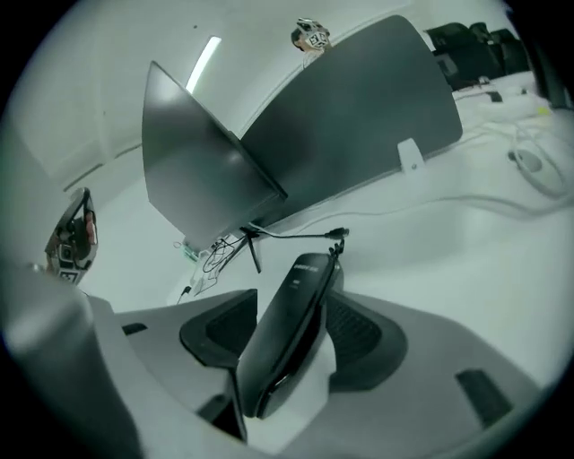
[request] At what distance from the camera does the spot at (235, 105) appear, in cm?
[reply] Roughly 245.0 cm from the viewpoint.
